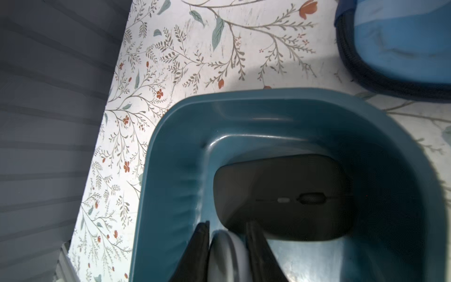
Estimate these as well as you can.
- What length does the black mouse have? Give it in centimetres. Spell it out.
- ten centimetres
